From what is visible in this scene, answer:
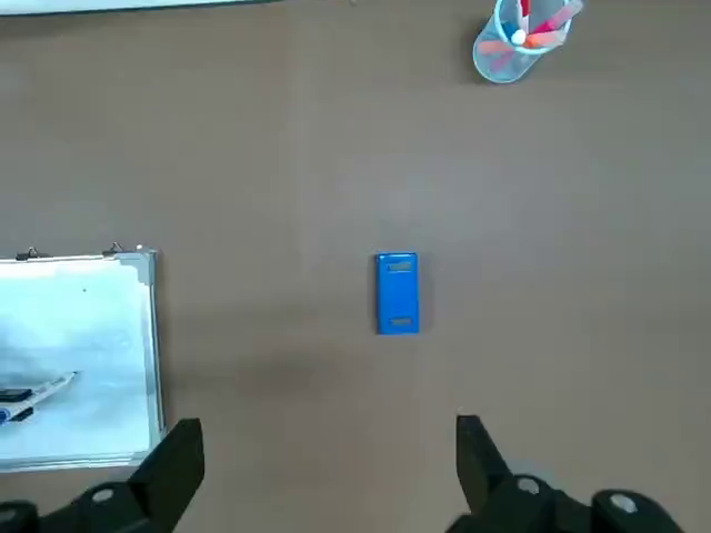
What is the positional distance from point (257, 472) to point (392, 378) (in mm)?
236

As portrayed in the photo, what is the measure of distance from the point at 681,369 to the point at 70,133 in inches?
36.18

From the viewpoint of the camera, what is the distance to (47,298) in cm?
58.7

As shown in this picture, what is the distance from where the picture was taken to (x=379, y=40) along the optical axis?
58.8 cm

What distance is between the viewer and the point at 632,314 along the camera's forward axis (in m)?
0.604

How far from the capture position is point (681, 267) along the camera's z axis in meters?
0.601

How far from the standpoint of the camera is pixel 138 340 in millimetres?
590

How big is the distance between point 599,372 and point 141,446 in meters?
0.654

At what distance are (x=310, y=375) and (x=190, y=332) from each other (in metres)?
0.179

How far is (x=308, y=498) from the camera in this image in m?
0.611

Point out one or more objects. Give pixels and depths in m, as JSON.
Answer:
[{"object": "eraser", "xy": [397, 292], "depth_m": 0.568}, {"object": "marker", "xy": [36, 392], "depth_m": 0.569}, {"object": "board", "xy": [89, 333], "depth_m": 0.590}]

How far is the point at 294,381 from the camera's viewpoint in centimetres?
60.4

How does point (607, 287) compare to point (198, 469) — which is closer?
point (198, 469)

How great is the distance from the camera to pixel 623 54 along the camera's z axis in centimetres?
59.0

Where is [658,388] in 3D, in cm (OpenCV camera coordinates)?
(42.9, 17.1, 60.8)

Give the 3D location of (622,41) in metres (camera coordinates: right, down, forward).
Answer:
(0.367, -0.314, 0.589)

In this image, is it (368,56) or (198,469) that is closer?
(198,469)
